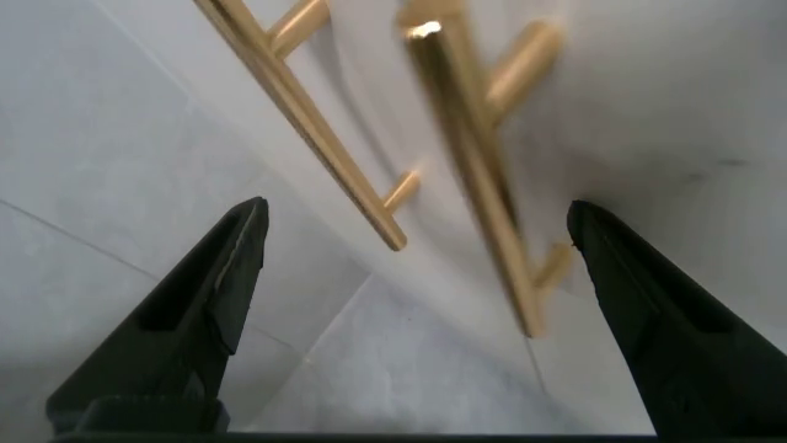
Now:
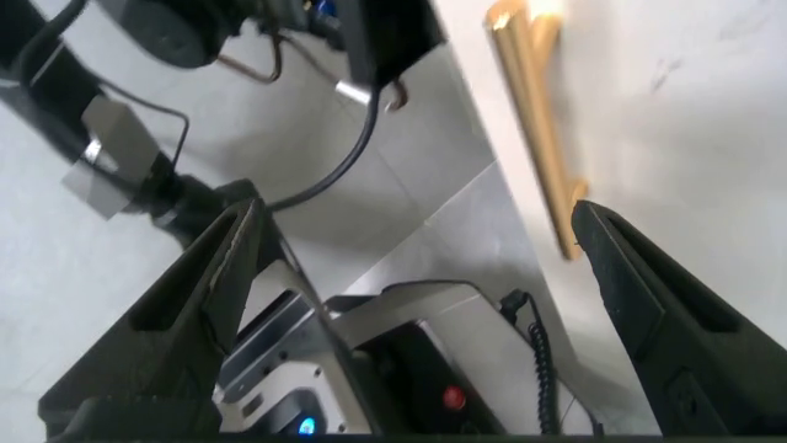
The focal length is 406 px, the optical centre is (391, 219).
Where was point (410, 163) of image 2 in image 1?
[270, 308]
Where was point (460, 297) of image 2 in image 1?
out of view
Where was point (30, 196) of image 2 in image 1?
out of view
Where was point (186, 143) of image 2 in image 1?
out of view
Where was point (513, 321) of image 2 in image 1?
out of view
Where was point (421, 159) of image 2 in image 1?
[283, 300]
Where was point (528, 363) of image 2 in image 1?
out of view
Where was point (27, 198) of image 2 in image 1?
out of view
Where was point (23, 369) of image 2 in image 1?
out of view
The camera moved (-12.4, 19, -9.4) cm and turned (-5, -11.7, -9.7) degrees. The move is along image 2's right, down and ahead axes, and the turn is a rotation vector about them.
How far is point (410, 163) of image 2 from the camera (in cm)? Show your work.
Match in image 1: (270, 308)
Lens distortion: small
With the camera's turn undone = (270, 308) rotated by (5, 11.7, 9.7) degrees = (347, 255)
Disparity in y = 255 - 163 = 92 px
Pixels from centre = 255 - 219 = 36 px
Depth = (focal length * move down - pixels from centre * move ahead) / disparity = (406 * 19 - 36 * (-9.4)) / 92 = (7714 - (-338.4)) / 92 = 8052.4 / 92 = 87.5 cm
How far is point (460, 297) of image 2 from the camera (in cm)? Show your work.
Match in image 1: out of view, so can't triangulate
Depth ~ 58.3 cm
